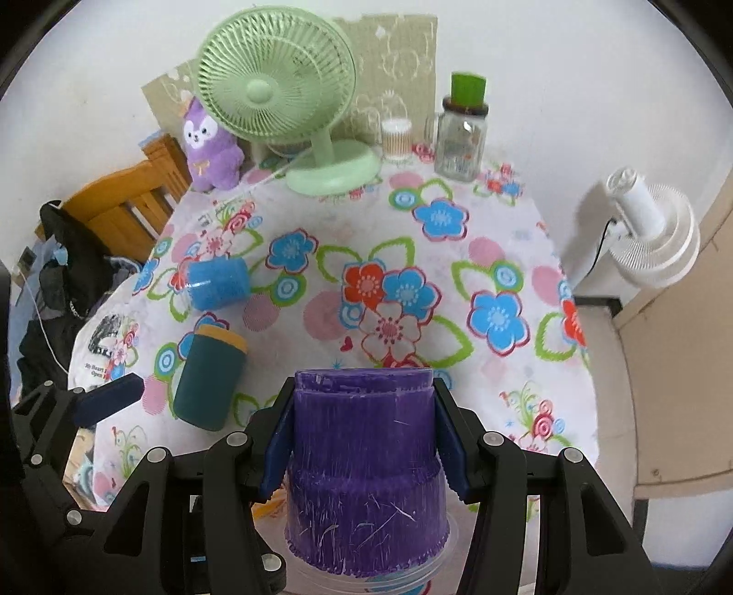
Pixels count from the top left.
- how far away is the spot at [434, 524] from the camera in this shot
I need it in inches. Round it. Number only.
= 3
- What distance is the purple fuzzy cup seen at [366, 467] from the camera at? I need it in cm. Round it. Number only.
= 8
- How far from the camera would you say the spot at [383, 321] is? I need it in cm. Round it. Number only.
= 32
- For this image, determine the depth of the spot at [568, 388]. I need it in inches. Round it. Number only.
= 10
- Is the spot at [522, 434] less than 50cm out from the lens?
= yes
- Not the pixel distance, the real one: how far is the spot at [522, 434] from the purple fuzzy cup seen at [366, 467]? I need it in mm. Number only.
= 250
